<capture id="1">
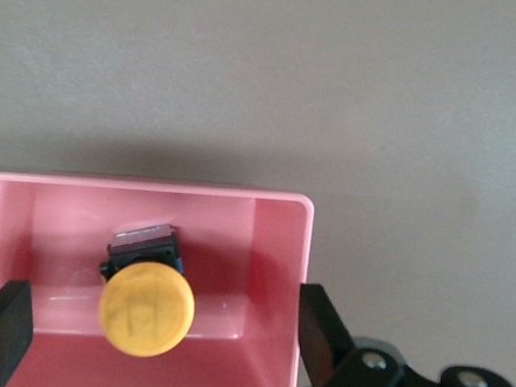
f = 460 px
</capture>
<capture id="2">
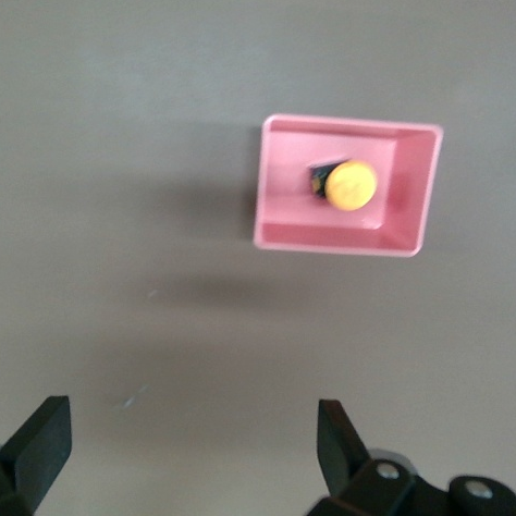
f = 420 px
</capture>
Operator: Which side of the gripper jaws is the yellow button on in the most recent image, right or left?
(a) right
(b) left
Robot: a
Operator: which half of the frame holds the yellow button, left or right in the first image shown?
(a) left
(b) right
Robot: a
